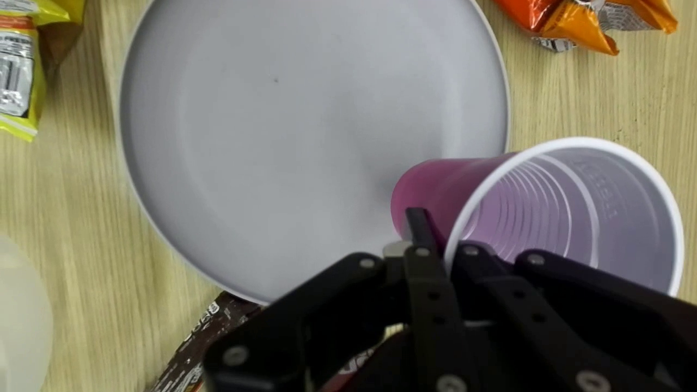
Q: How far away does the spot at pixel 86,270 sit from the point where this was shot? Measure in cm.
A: about 28.8 centimeters
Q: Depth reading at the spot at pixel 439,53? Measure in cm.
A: about 28.0 centimeters
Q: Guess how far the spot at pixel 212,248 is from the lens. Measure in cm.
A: about 28.3 centimeters
